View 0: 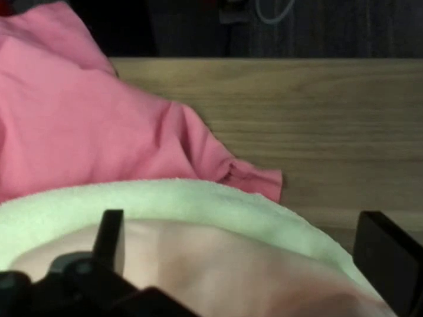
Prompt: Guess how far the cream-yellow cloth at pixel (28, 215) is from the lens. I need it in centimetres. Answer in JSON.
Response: {"answer_cm": 23.1}

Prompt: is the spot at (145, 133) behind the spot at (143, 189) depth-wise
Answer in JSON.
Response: {"answer": true}

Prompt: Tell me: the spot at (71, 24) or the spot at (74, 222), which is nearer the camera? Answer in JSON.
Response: {"answer": "spot at (74, 222)"}

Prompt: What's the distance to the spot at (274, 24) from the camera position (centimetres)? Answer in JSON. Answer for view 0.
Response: {"answer_cm": 111.5}

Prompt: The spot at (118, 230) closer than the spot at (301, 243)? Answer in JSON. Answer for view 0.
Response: {"answer": true}

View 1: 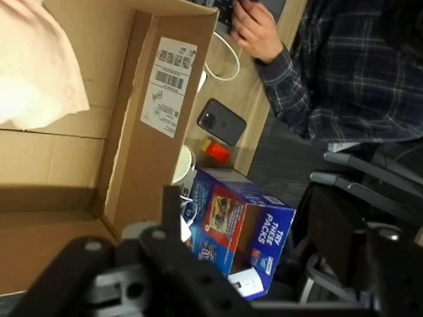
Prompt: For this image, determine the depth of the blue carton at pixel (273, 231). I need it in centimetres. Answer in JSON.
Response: {"answer_cm": 105.3}

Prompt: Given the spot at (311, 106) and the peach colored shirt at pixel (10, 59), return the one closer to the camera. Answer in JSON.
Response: {"answer": "peach colored shirt at pixel (10, 59)"}

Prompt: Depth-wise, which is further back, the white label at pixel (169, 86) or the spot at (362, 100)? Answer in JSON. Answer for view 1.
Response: {"answer": "spot at (362, 100)"}

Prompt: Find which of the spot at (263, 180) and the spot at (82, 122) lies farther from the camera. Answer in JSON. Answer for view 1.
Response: {"answer": "spot at (263, 180)"}

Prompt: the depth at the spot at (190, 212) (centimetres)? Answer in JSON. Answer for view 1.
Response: {"answer_cm": 103.4}

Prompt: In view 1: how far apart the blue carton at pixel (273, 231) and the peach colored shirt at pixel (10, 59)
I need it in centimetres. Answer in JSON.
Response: {"answer_cm": 70.8}

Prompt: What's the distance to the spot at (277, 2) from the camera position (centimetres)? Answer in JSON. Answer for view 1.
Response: {"answer_cm": 104.5}

